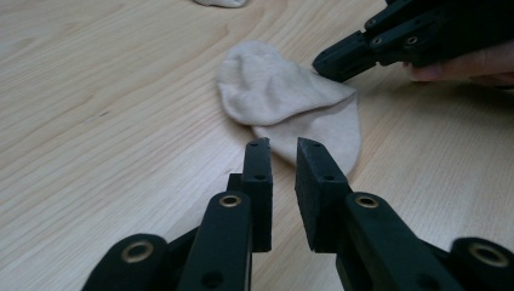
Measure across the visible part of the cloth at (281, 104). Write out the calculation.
Actual span: about 11.4 cm
Opposite edges: (218, 71), (359, 145)
Apparent span = sqrt((359 - 218)^2 + (145 - 71)^2) = 159 px
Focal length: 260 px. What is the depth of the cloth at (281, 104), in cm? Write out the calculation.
Depth = focal length * actual span / apparent span = 260 * 11.4 / 159 = 18.6 cm
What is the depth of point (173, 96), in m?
0.20
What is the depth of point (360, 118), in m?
0.20
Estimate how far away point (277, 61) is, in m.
0.21
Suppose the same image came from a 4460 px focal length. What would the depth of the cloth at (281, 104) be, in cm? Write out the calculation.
Depth = focal length * actual span / apparent span = 4460 * 11.4 / 159 = 319.8 cm
